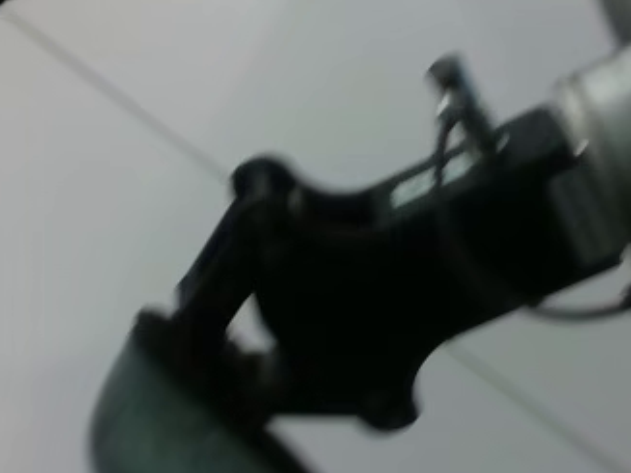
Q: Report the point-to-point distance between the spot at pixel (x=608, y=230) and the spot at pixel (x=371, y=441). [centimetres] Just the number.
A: 29.9
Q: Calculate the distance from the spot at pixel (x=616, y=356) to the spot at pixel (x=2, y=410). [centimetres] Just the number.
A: 33.5
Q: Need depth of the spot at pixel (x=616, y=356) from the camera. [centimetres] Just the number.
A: 65.1
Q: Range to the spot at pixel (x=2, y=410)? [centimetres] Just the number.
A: 61.7
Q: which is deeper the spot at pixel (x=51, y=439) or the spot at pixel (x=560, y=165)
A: spot at pixel (x=51, y=439)
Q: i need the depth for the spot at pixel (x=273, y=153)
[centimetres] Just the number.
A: 76.1
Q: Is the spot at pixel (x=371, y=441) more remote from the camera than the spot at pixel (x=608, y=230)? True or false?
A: True
